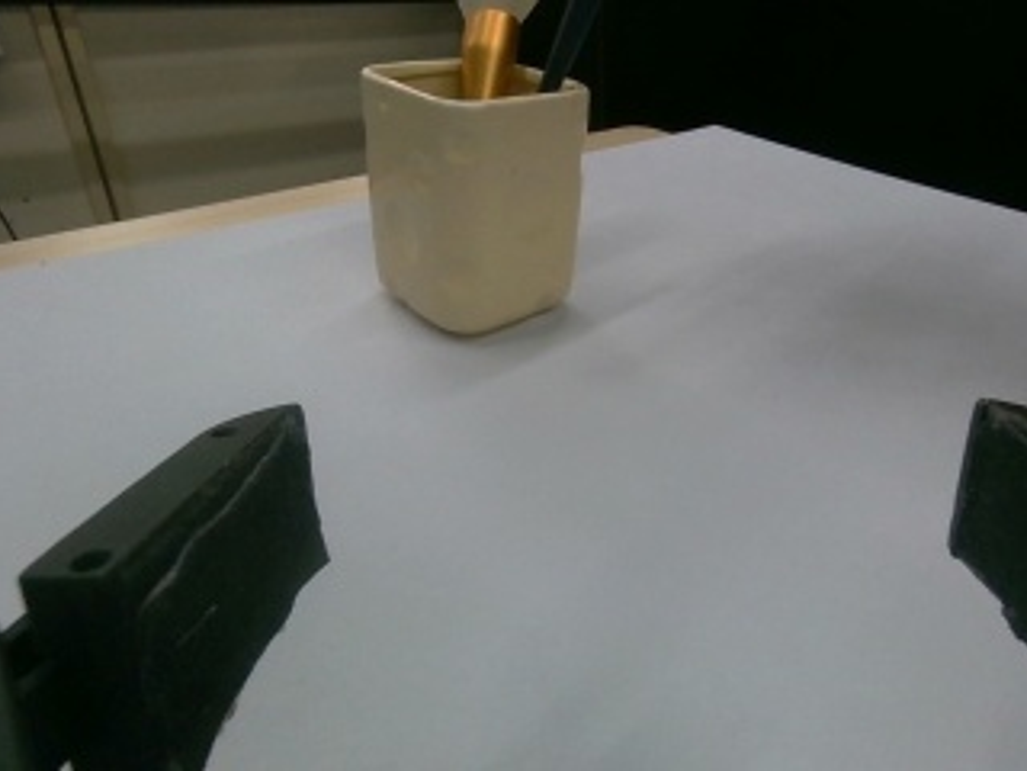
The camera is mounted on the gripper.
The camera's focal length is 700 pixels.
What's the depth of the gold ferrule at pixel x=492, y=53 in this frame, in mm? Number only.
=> 321
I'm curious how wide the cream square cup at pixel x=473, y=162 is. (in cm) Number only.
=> 9.6
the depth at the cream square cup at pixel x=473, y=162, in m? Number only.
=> 0.280
